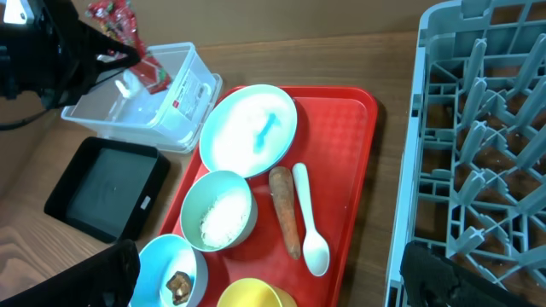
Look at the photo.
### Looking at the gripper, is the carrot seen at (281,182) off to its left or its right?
right

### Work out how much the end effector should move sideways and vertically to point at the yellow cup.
2.4 centimetres to the left, 19.7 centimetres down

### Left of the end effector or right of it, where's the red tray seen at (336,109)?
right

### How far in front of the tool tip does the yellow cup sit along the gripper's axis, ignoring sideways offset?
14.2 centimetres

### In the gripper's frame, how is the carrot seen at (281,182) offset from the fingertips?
1.5 centimetres to the right, 12.7 centimetres down, 26.3 centimetres forward

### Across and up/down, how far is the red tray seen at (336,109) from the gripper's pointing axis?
10.3 centimetres to the right, 4.8 centimetres down

